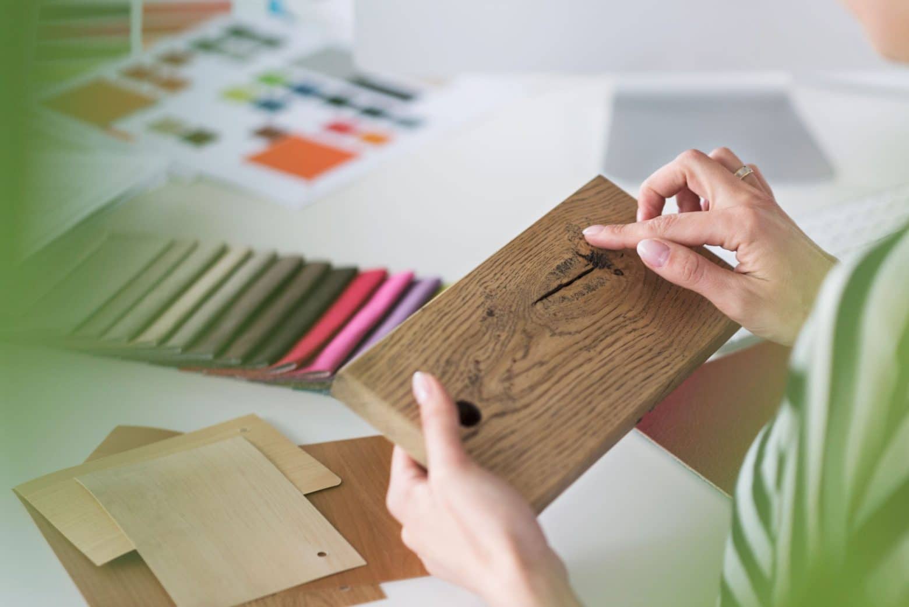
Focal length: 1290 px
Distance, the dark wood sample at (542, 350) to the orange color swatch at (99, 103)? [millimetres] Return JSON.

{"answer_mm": 601}

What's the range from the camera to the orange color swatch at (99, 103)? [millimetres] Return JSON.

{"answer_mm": 1088}

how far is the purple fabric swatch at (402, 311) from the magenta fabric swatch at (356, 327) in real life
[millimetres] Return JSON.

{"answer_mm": 35}

